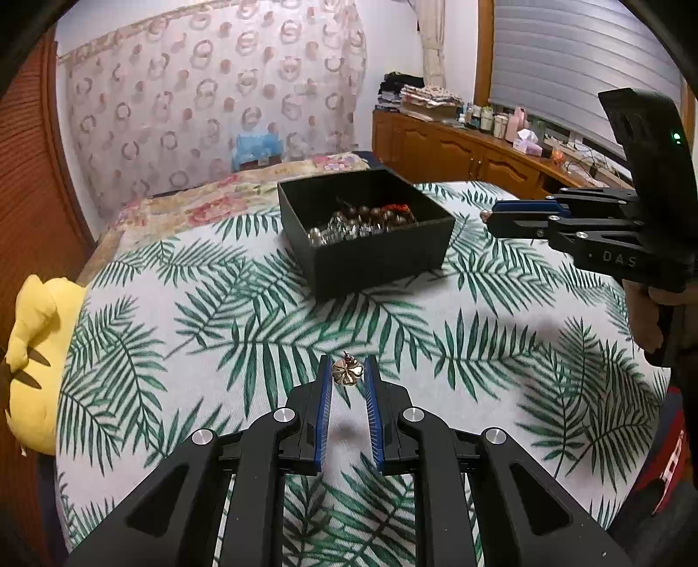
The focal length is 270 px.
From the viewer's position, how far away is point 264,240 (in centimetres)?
27.8

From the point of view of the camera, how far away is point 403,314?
210mm

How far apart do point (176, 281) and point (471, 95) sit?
214.2 cm

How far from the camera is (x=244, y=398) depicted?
156mm

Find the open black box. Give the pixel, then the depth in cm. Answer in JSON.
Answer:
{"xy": [380, 258], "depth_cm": 20.6}

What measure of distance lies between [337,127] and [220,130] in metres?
0.905

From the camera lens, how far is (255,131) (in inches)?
64.51

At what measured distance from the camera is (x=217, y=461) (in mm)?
62

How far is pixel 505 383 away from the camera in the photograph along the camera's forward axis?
0.542ft

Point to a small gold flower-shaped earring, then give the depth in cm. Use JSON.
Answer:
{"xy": [347, 374], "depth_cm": 12.3}

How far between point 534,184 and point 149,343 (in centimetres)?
142.6

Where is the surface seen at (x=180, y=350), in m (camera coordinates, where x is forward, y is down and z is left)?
(0.178, 0.042, 0.132)

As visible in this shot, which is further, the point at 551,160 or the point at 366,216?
the point at 551,160

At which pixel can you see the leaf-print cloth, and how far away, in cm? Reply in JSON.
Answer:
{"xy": [183, 348], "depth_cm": 17.9}

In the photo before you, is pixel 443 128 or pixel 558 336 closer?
pixel 558 336

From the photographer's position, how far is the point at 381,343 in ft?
0.628

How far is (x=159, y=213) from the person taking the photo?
968 mm

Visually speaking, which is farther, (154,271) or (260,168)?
(260,168)

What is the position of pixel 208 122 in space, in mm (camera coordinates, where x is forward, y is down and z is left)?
(1419, -1240, 999)

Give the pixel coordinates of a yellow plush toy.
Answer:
(37,348)

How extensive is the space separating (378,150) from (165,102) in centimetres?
176.2
